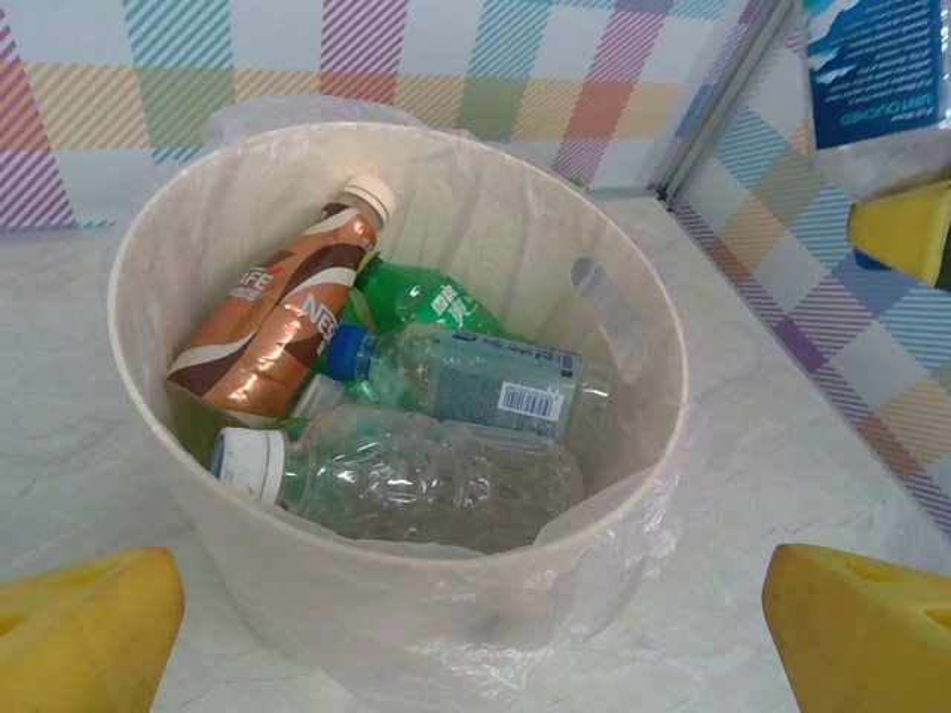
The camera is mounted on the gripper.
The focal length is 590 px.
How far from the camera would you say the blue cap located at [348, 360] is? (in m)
0.333 meters.
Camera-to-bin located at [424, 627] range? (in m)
0.199 meters.
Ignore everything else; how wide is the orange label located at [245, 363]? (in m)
0.056 meters.
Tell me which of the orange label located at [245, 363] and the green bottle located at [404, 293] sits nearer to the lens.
The orange label.
